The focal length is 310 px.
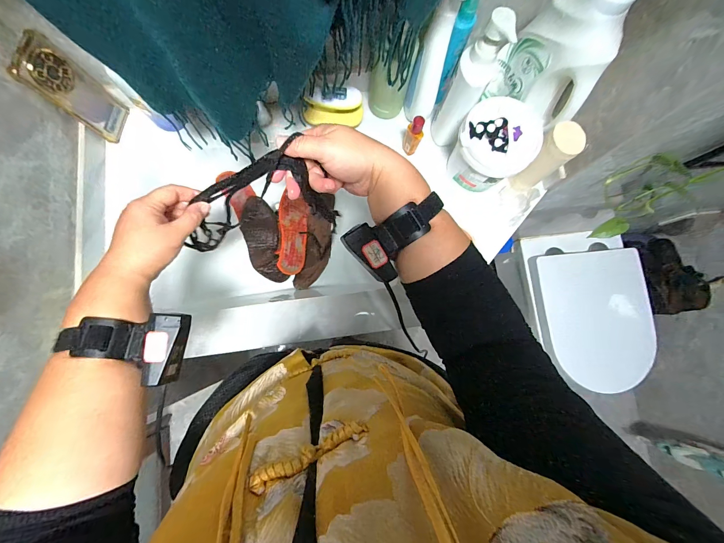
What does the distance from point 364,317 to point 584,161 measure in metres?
0.471

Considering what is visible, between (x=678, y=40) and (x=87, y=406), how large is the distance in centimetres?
74.6

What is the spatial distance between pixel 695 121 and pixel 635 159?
0.102m

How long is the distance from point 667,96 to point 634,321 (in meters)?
0.882

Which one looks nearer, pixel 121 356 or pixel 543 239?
pixel 121 356

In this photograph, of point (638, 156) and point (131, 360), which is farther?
point (638, 156)

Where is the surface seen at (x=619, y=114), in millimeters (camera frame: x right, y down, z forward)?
(384, -235, 457)

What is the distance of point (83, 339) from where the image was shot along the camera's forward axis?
10.78 inches

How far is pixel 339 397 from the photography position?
280mm

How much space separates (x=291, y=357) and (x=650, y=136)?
1.938 ft

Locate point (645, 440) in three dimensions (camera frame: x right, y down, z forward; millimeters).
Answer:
(1119, 667, 1213)

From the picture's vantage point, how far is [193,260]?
630 mm

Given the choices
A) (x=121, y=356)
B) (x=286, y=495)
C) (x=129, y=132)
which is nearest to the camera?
(x=286, y=495)

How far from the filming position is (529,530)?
139 mm

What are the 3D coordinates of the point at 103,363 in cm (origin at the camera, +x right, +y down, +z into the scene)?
(-23.2, 8.2, 27.4)

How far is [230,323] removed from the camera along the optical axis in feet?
1.767

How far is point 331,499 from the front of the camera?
17.0 centimetres

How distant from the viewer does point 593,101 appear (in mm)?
493

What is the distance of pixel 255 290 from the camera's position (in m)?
0.659

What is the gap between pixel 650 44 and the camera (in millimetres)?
405

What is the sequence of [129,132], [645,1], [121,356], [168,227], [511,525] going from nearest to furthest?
1. [511,525]
2. [121,356]
3. [168,227]
4. [645,1]
5. [129,132]

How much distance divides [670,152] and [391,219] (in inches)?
20.73

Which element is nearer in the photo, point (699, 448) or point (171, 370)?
point (171, 370)
